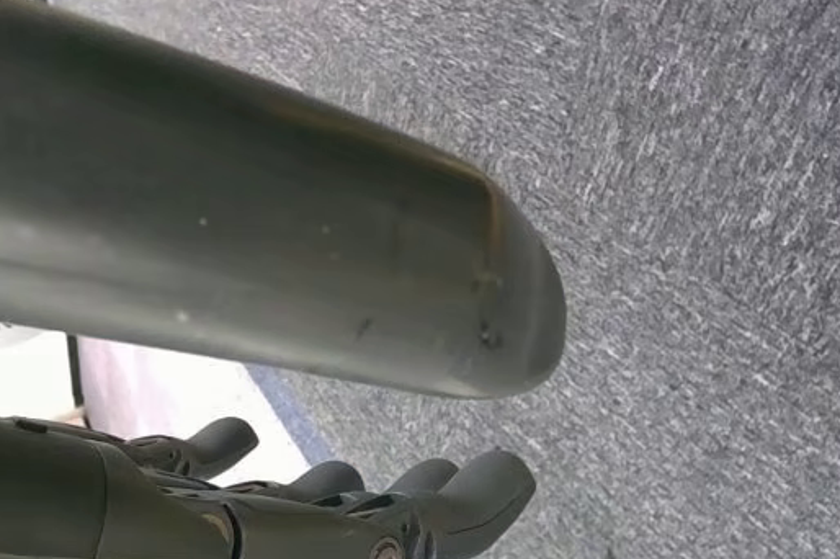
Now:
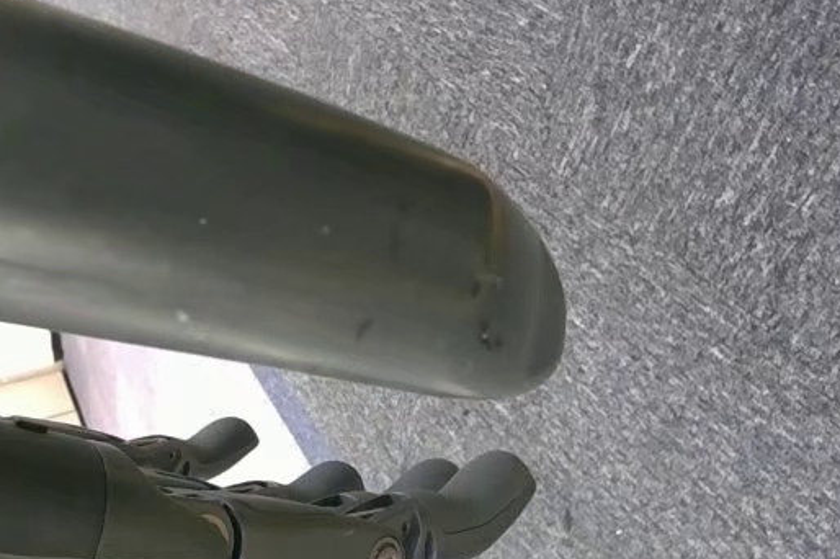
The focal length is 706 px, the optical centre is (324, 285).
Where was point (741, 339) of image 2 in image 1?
[786, 364]
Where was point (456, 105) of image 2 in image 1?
[475, 136]
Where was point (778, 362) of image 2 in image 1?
[829, 387]
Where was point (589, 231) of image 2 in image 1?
[618, 258]
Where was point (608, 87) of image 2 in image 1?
[631, 111]
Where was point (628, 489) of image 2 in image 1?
[673, 525]
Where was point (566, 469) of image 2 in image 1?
[605, 506]
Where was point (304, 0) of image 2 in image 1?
[317, 39]
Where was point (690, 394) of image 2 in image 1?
[735, 424]
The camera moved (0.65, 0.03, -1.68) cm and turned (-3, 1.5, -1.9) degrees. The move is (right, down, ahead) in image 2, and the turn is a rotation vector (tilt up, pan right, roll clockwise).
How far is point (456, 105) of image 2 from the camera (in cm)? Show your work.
Same point in image 1: (475, 136)
Lens distortion: small
Corrected for the turn = (475, 136) rotated by (3, -1.5, 1.9) degrees = (463, 103)
Shift in x = 463 − 456 = 7 px, too small to triangulate
Depth ≈ 100.2 cm
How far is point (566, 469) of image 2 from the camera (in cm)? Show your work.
Same point in image 1: (605, 506)
Lens distortion: small
Corrected for the turn = (605, 506) rotated by (3, -1.5, 1.9) degrees = (573, 473)
Shift in x = 573 − 566 = 7 px, too small to triangulate
Depth ≈ 97.3 cm
